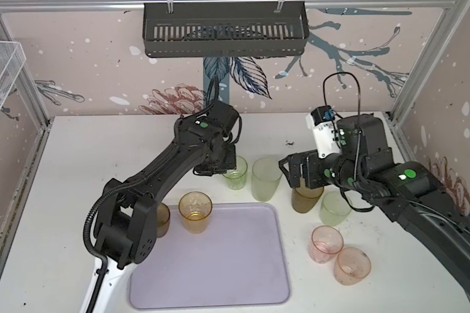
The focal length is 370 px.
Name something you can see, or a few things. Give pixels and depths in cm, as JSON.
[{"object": "tall pale green textured glass", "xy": [264, 178], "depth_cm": 93.1}, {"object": "smooth yellow glass", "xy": [195, 207], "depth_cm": 98.1}, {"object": "black hanging basket", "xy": [252, 29], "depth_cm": 107.7}, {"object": "lilac plastic tray", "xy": [214, 255], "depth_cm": 91.7}]
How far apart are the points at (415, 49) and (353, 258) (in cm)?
64.7
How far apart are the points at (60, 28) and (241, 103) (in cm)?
59.4
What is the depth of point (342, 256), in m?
0.849
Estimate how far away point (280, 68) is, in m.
1.146
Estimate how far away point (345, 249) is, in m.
0.854
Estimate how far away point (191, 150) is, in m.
0.685
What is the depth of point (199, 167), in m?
0.902
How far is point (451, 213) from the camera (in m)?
0.484
